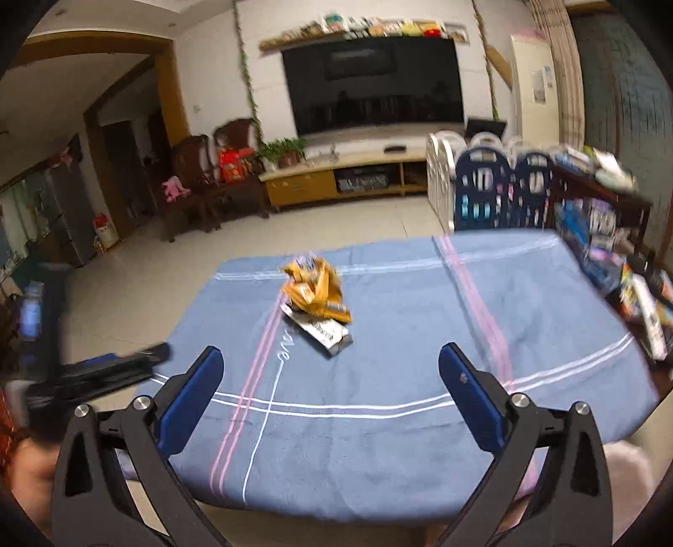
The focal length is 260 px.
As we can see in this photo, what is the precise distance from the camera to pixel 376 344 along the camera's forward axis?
0.369 meters

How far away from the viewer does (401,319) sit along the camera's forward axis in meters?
0.403

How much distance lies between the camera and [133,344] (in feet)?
3.777

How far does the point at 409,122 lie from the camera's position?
7.024 ft

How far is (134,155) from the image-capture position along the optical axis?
10.971 feet

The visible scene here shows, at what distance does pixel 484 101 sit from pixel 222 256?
2891mm

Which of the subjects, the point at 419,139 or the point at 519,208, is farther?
the point at 419,139

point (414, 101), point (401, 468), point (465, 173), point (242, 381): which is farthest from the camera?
point (414, 101)

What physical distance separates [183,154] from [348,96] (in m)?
1.904

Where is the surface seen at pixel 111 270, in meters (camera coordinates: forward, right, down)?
(2.241, -2.653, -0.039)

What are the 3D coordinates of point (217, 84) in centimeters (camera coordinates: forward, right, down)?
(203.3, -125.9, -204.3)

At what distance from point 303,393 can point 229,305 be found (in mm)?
276

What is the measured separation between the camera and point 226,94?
6.910 feet

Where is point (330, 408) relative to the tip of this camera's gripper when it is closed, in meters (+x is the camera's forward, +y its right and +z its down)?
(0.163, -0.005, 0.131)

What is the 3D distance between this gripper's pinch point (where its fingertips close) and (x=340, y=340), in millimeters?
238

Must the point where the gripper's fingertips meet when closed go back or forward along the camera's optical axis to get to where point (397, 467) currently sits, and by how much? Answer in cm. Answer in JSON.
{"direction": "forward", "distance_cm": 8.3}

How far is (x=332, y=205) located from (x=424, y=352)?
2.132 m

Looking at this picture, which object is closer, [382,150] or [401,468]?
[401,468]

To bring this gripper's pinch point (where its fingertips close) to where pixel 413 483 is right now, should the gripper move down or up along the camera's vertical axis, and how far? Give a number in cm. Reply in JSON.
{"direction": "down", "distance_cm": 17.9}

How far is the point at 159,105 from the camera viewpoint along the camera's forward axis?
309.1cm

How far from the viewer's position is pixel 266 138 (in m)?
2.372

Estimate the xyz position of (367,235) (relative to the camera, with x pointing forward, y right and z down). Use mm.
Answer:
(1721, 225, -256)

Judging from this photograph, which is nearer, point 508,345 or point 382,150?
point 508,345

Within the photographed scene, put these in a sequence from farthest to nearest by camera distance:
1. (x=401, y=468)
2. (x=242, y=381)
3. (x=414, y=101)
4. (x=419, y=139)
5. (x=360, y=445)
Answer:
(x=419, y=139) > (x=414, y=101) > (x=242, y=381) > (x=360, y=445) > (x=401, y=468)

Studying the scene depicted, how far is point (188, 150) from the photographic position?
234.9 cm

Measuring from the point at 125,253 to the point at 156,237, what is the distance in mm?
515

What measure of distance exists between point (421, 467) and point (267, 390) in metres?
0.225
